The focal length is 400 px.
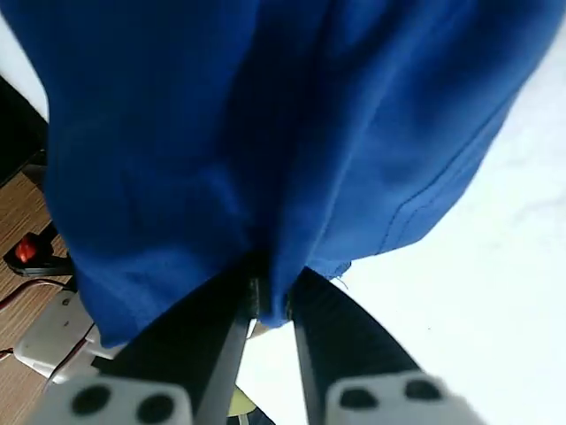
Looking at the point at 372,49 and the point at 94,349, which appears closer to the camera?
the point at 372,49

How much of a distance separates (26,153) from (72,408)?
142 millimetres

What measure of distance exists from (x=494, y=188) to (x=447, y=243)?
29 mm

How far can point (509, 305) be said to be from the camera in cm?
15.5

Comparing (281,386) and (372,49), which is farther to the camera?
(281,386)

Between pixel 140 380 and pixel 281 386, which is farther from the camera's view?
pixel 281 386

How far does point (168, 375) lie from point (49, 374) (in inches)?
6.24

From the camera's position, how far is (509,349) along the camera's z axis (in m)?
0.177

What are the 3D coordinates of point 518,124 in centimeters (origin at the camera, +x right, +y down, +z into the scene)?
(5.8, -2.3, 10.3)

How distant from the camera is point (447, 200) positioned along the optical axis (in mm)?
123

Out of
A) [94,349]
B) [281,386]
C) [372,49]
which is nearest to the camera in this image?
[372,49]

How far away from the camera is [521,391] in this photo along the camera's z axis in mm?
200

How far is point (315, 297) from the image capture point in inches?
4.47

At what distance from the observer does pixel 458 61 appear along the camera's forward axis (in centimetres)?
9.4

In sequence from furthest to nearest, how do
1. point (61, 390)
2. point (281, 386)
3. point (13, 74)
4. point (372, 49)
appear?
1. point (281, 386)
2. point (13, 74)
3. point (372, 49)
4. point (61, 390)

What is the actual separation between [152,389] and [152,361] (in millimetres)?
11

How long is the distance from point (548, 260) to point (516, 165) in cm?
4.3

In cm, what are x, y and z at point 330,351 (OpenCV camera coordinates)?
(0.9, 3.2, 9.1)

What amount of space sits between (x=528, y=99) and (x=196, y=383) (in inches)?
3.95

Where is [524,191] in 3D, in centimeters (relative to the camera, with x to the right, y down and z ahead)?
(6.8, -0.6, 11.7)

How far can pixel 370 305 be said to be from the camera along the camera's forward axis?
0.187 m

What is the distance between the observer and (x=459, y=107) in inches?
3.90

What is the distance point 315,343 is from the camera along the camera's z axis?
0.094 meters
